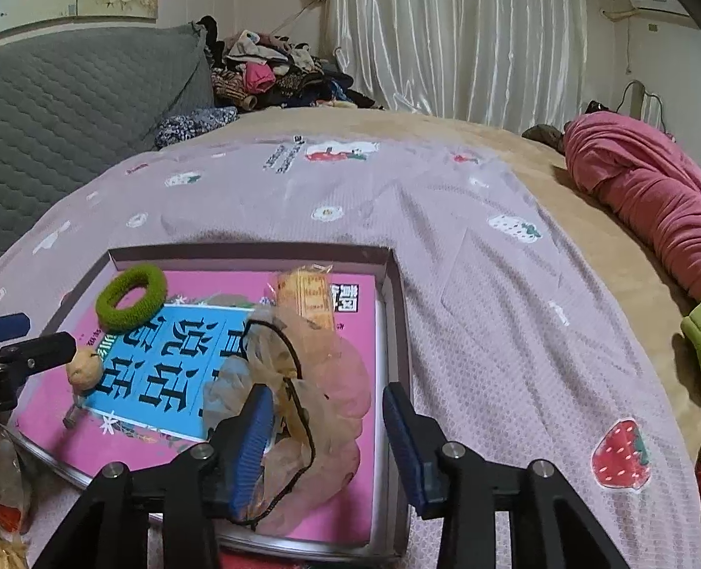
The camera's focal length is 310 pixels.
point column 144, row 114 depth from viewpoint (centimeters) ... 81.1
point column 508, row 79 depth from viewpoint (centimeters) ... 186.2
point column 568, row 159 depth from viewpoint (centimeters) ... 59.2
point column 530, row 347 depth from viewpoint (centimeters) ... 21.4
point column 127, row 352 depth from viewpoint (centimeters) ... 20.1
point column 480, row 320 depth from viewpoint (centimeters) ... 23.7
